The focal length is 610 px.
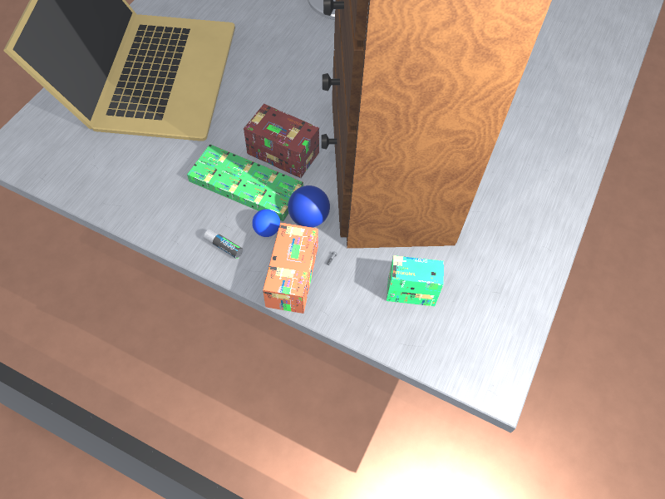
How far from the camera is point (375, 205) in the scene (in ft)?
3.155

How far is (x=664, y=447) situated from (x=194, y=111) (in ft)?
4.668

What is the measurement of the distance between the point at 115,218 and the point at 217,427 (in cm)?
70.9

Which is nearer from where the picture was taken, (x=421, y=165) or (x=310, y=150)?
(x=421, y=165)

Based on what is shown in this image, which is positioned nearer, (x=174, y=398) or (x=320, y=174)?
(x=320, y=174)

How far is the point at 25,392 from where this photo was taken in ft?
2.552

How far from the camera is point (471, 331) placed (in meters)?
1.001

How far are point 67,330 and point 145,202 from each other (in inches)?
30.31

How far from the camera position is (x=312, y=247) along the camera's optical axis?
998 mm

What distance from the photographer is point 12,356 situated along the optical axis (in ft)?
5.427

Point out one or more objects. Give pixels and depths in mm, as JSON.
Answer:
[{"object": "ball", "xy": [308, 206], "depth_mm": 1035}, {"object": "box", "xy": [282, 140], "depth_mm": 1098}]

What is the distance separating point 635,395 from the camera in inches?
64.79

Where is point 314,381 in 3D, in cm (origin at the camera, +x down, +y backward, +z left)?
(35.3, -164.2, 4.8)

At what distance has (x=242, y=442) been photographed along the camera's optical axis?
1.556m

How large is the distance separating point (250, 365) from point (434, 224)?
831 millimetres

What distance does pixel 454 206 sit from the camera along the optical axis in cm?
97.6

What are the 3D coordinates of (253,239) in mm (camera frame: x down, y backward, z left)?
(-18, -1079, 140)

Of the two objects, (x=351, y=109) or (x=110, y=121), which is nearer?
(x=351, y=109)
